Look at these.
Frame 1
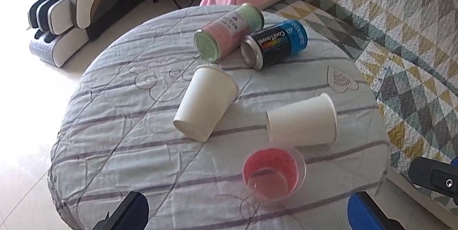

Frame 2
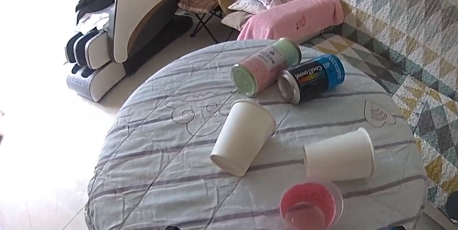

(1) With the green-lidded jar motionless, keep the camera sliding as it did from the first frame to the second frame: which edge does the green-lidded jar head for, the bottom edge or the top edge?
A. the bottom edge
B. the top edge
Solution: A
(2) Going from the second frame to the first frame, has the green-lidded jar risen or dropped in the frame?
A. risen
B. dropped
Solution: A
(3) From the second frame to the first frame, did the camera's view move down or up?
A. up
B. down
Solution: B
